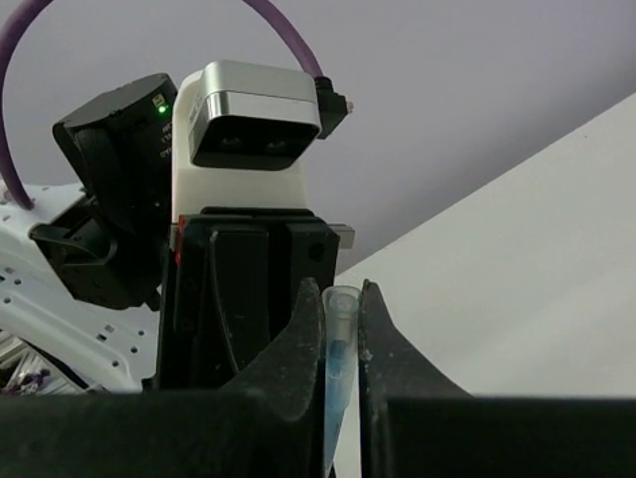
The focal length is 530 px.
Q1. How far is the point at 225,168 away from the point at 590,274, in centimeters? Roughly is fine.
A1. Estimated: 43 cm.

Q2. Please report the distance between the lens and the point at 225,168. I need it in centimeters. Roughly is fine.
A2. I'd say 21 cm.

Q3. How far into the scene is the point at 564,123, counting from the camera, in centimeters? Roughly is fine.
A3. 79 cm from the camera.

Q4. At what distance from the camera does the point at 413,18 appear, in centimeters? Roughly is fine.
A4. About 69 cm from the camera.

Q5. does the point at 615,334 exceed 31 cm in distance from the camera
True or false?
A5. true

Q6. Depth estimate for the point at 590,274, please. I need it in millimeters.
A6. About 508 mm.

